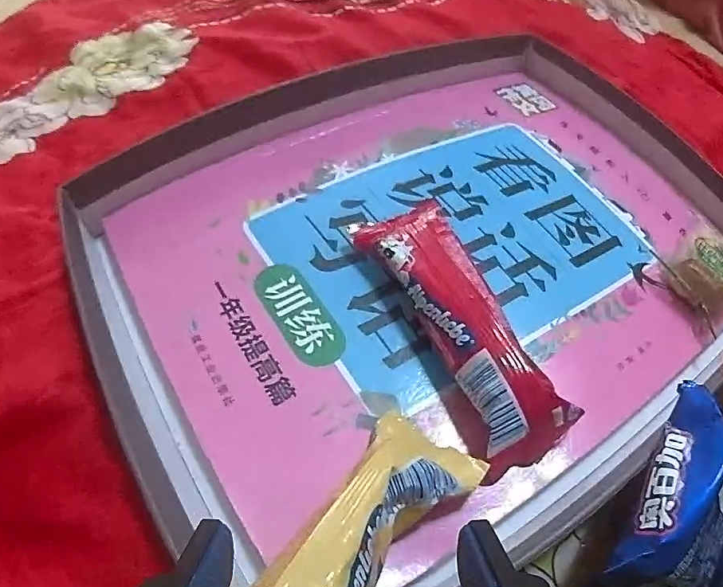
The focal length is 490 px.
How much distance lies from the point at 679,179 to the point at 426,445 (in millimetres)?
230

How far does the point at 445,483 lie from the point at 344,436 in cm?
4.1

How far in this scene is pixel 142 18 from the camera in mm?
343

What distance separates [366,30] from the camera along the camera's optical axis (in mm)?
317

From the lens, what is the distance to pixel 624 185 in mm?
245

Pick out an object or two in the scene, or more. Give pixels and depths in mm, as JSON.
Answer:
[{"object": "grey-walled tray", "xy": [89, 305], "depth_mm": 163}, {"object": "blue cookie packet", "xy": [687, 504], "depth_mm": 102}, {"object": "round wrapped biscuit", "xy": [711, 261], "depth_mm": 186}, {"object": "red candy packet", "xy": [456, 329], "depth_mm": 161}]

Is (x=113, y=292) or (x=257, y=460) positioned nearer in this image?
(x=257, y=460)

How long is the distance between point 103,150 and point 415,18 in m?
0.24

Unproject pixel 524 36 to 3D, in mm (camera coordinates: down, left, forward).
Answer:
(-179, -107, 288)

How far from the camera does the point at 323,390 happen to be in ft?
0.56

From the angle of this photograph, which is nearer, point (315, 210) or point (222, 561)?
point (222, 561)

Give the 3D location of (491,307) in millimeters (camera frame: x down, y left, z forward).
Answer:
(4, -44, 163)

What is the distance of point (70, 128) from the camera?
0.871 feet

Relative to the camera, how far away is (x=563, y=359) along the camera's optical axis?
0.18 m

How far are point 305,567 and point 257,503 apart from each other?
0.180 ft

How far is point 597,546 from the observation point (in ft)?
0.45

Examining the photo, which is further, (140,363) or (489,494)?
(140,363)

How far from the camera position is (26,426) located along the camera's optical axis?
149 millimetres
